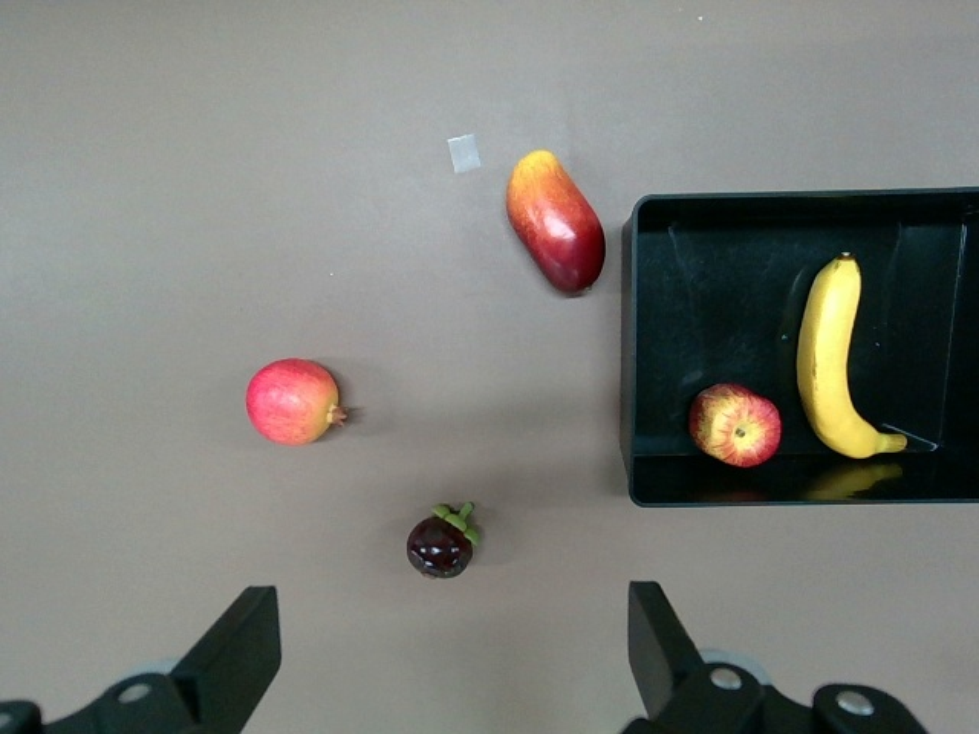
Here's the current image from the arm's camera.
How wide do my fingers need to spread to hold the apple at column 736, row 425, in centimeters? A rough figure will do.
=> 8
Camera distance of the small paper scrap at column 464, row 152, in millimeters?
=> 523
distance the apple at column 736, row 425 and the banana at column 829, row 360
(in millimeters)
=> 104
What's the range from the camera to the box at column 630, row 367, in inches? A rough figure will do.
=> 18
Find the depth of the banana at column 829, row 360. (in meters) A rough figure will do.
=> 0.51
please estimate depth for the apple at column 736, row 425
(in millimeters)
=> 493
